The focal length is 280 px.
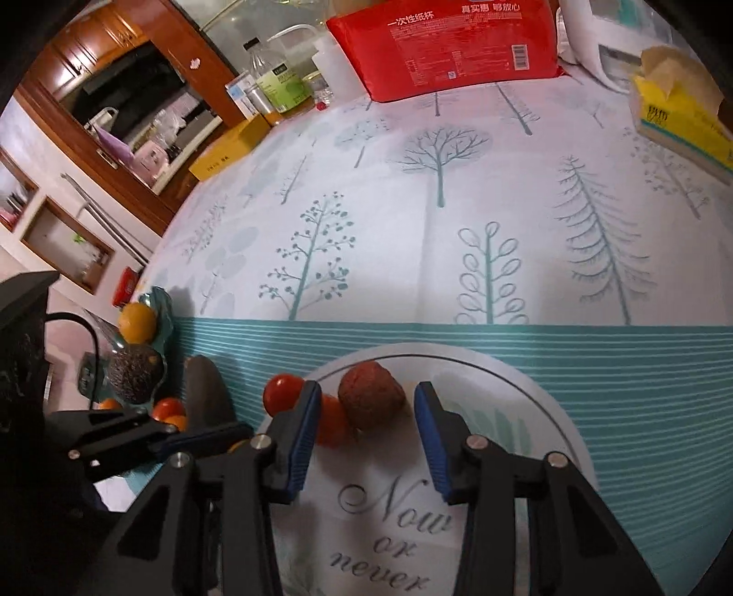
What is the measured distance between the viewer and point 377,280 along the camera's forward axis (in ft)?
0.565

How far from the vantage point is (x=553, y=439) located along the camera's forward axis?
95 mm

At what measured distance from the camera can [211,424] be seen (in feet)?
0.476

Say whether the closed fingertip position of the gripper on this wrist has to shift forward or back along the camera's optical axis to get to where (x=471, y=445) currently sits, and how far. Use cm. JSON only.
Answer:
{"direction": "back", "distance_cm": 5.6}

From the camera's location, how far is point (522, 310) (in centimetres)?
12.7

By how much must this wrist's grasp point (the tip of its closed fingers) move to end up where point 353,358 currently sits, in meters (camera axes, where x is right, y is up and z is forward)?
(-0.009, 0.013, 0.026)

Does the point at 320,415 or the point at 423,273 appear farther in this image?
the point at 423,273

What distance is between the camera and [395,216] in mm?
191

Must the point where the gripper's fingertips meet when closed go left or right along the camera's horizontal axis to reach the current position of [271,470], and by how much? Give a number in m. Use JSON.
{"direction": "left", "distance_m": 0.028}

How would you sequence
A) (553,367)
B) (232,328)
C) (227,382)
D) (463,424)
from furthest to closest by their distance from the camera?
(232,328) > (227,382) > (553,367) > (463,424)

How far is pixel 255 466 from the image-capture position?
6.5 centimetres

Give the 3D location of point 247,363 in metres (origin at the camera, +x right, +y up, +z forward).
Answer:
(-0.087, -0.035, 0.187)

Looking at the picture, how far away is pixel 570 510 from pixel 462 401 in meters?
0.079

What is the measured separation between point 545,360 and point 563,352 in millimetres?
10

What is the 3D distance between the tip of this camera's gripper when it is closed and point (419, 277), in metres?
0.073

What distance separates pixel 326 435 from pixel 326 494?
1.51 inches

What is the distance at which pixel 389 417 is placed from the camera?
0.370 ft

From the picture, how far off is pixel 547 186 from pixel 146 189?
4.432 ft

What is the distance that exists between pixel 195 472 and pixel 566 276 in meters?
0.182

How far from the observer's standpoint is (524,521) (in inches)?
3.27

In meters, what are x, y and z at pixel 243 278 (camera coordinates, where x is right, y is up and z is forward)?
(-0.112, 0.034, 0.235)

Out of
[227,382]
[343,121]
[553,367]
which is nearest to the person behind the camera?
[553,367]

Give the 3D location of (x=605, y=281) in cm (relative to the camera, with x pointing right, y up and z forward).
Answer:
(13.0, 1.8, 11.1)

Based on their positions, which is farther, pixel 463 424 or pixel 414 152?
pixel 414 152

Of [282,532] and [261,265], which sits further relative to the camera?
[261,265]

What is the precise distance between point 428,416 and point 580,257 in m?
0.123

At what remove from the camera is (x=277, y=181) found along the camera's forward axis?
301 mm
